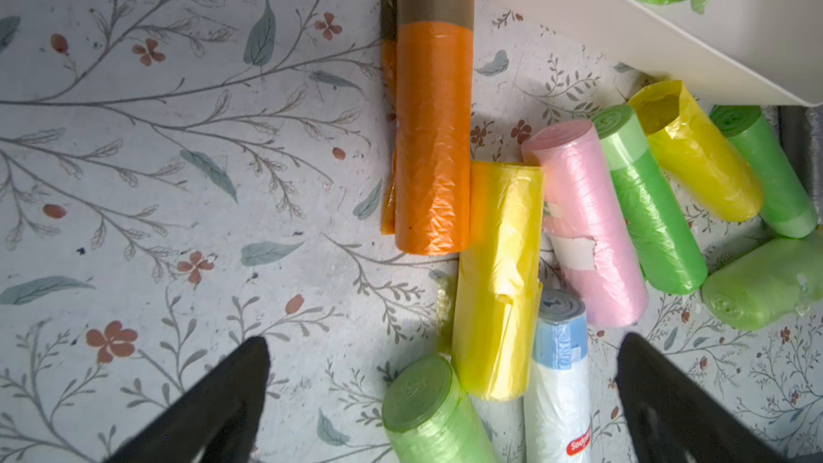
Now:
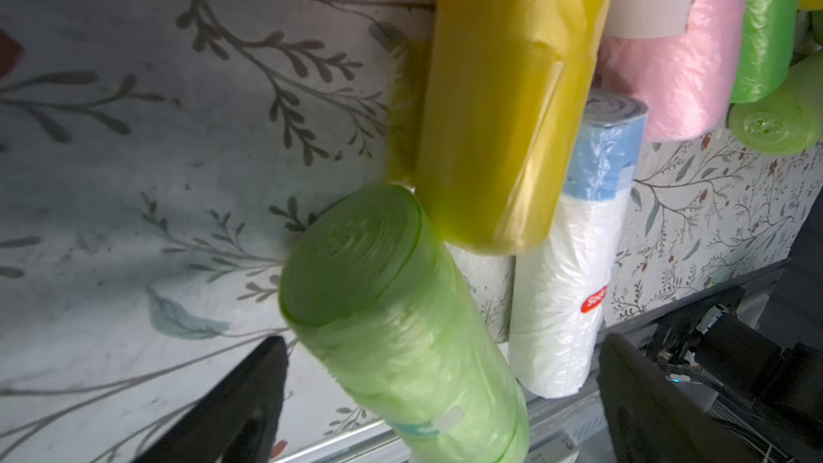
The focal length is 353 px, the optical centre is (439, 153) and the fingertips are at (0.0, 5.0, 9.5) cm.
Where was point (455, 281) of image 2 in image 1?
[471, 415]
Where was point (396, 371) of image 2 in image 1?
out of view
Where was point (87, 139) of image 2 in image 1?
[314, 334]
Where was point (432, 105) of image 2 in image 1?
[458, 314]
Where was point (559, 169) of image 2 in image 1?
[523, 352]
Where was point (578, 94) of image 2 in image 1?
[527, 313]
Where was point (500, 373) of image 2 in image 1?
out of view
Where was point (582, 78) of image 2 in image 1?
[527, 305]
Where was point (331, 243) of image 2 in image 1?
[407, 389]
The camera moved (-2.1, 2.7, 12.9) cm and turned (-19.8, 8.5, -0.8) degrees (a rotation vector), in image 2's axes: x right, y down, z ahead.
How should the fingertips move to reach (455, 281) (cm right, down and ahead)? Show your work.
In image 1: (471, 415)
Lens distortion: small
Without the rotation = (471, 415) rotated by (19.8, -8.5, 0.8) degrees = (415, 259)
Disparity in x = 415 − 455 = -40 px
Pixels from centre = 415 − 439 = -24 px
Depth = (focal length × move right − pixels from centre × move ahead) / disparity = (353 × (-2.1) − (-24) × 12.9) / (-40) = (-741.3 − (-309.6)) / (-40) = -431.7 / (-40) = 10.8 cm
Right of the camera ≈ 0.5 cm
Down from the camera ≈ 3.7 cm
From the fingertips = (right, down, depth) − fingertips = (0.5, 3.7, 10.8) − (0.0, 5.0, 9.5) = (0.5, -1.3, 1.3) cm
Between the fingers? no
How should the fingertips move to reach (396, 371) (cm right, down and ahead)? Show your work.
In image 1: out of view, so can't triangulate
Estimated depth ≈ 9.5 cm
Right of the camera ≈ -1.2 cm
Down from the camera ≈ 5.5 cm
From the fingertips = (right, down, depth) − fingertips = (-1.2, 5.5, 9.5) − (0.0, 5.0, 9.5) = (-1.2, 0.5, 0.0) cm
Between the fingers? yes
